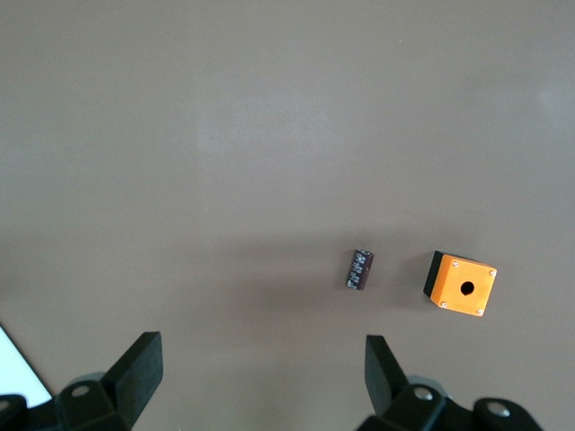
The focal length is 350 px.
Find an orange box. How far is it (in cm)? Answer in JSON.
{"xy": [460, 282], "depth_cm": 51.7}
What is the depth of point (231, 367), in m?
0.605
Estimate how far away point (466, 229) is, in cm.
56.9
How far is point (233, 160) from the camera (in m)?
0.560
